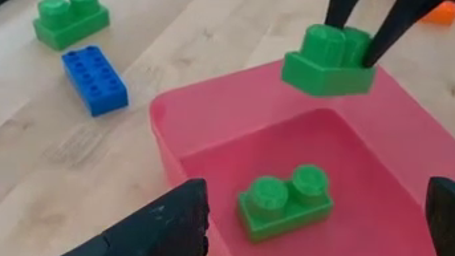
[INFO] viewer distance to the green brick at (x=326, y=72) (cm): 25.4
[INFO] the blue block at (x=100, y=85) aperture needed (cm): 3.4
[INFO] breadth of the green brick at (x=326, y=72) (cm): 4.9
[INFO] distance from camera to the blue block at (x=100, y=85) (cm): 35.0
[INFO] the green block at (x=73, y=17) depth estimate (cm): 39.9
